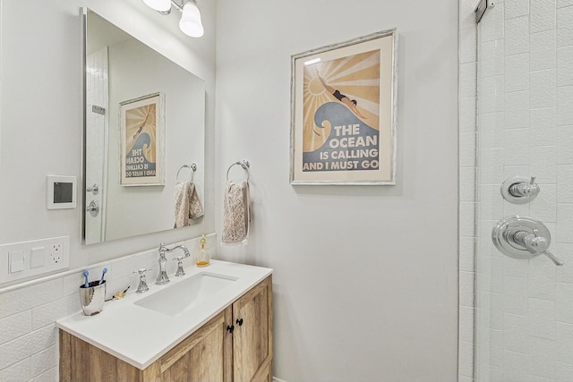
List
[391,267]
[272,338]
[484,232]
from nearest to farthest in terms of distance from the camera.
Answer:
1. [484,232]
2. [391,267]
3. [272,338]

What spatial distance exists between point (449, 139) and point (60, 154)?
1627 mm

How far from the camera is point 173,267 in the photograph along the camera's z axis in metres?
1.37

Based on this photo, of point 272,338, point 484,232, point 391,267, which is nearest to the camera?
point 484,232

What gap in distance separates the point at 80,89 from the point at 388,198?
144cm

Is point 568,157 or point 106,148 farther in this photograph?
point 106,148

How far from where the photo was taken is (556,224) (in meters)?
0.85

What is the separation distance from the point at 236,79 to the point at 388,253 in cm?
142

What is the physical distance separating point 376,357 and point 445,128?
3.90ft

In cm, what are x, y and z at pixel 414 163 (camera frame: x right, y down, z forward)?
(62, -13, 115)

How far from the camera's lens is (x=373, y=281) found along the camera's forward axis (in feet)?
4.08

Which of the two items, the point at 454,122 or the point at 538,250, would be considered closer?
the point at 538,250

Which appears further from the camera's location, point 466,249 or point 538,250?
point 466,249

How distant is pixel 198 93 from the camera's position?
154 centimetres

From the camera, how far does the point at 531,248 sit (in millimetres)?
884

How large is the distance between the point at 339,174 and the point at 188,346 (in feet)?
3.28

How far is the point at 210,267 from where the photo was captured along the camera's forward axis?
4.91 ft

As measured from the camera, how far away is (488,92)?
1.00m

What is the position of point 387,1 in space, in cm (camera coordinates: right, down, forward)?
(50, -95, 120)

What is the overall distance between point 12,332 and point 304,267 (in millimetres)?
1184

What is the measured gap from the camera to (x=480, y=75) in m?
1.03

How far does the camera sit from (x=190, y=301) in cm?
132

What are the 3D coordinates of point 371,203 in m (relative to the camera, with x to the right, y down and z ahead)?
(0.44, 0.06, 1.24)
